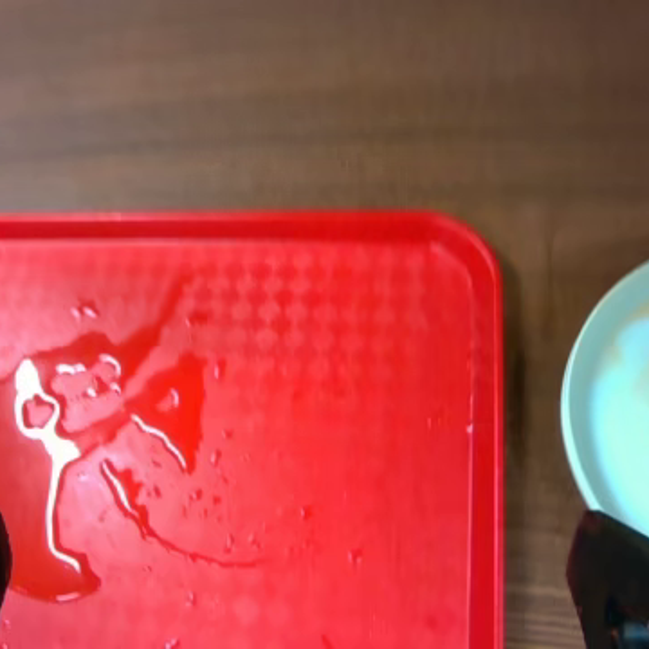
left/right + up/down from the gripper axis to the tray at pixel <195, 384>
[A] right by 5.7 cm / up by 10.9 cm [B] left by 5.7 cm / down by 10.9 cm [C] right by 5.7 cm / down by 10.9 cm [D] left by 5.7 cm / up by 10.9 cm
[B] left by 5.7 cm / down by 10.9 cm
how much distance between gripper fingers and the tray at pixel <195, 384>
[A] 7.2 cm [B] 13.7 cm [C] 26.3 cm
[C] 26.3 cm
